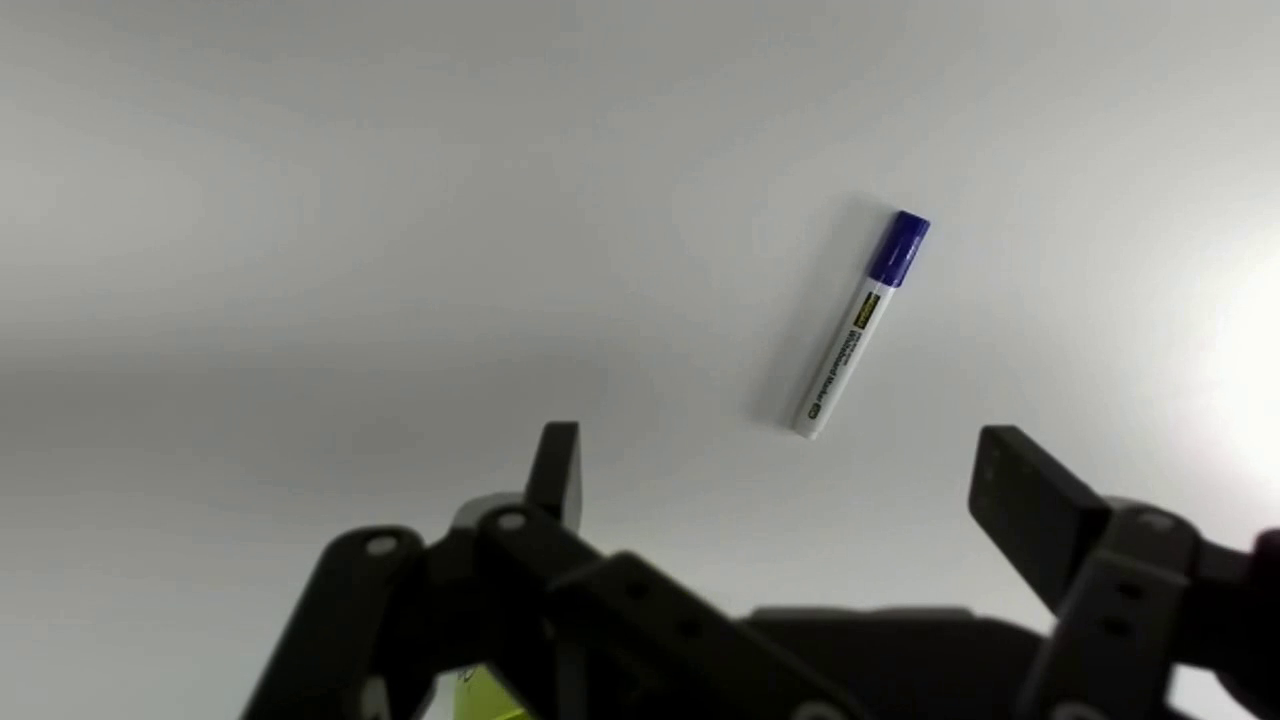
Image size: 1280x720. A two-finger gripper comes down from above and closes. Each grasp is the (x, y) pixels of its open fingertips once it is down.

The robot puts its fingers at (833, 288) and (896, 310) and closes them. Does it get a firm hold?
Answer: Yes

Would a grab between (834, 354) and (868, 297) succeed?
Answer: No

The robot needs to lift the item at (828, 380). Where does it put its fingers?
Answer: [[824, 315], [877, 336]]

